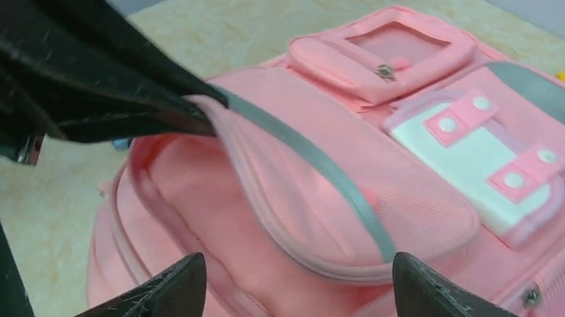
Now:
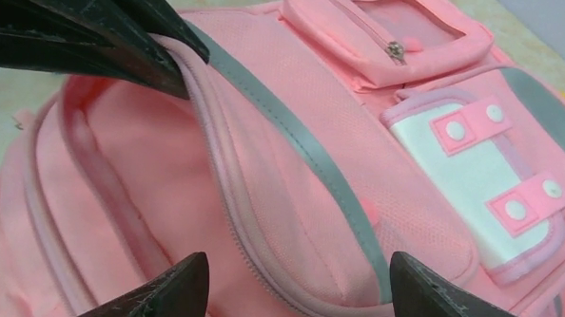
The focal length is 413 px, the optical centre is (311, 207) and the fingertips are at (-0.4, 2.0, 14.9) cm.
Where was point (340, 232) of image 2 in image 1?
[345, 214]
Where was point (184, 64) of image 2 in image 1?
[209, 111]
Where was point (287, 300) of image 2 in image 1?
[312, 269]
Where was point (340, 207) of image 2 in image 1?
[344, 197]
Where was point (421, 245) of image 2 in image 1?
[421, 218]
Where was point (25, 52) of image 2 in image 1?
[105, 130]
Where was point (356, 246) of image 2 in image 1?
[359, 222]
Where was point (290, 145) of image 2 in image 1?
[300, 158]
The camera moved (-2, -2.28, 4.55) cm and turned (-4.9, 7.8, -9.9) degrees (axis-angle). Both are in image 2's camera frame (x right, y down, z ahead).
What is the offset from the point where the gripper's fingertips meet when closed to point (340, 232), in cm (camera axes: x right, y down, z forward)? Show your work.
In image 1: (345, 214)
Lens distortion: small
Without the rotation = (345, 214) rotated by (4.9, -7.8, 9.9) degrees = (290, 180)
Parallax in y = 180 - 232 = -52 px
Pixels from centre = 180 - 207 = -27 px
Depth = (focal length * move down - pixels from centre * move ahead) / parallax = (413 * (-2.28) - (-27) * 4.55) / (-52) = (-941.64 - (-122.85)) / (-52) = -818.79 / (-52) = 15.7 cm
Right of the camera = (x - centre x) * depth / focal length = (340 - 311) * 15.7 / 413 = 1.1 cm
Down from the camera = (y - centre y) * depth / focal length = (232 - 207) * 15.7 / 413 = 1.0 cm
Offset = (right, down, depth) - fingertips = (1.1, 1.0, 15.7) - (-0.4, 2.0, 14.9) = (1.5, -1.0, 0.8) cm
Between the fingers? maybe
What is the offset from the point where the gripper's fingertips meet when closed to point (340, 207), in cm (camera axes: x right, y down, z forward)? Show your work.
In image 1: (344, 197)
Lens distortion: small
Without the rotation = (344, 197) rotated by (4.9, -7.8, 9.9) degrees = (292, 163)
Parallax in x = 292 - 340 = -48 px
Pixels from centre = 292 - 311 = -19 px
Depth = (focal length * move right - pixels from centre * move ahead) / parallax = (413 * (-2) - (-19) * 4.55) / (-48) = (-826 - (-86.45)) / (-48) = -739.55 / (-48) = 15.4 cm
Right of the camera = (x - centre x) * depth / focal length = (340 - 311) * 15.4 / 413 = 1.1 cm
Down from the camera = (y - centre y) * depth / focal length = (207 - 207) * 15.4 / 413 = 0.0 cm
Offset = (right, down, depth) - fingertips = (1.1, 0.0, 15.4) - (-0.4, 2.0, 14.9) = (1.5, -2.0, 0.5) cm
Between the fingers? no
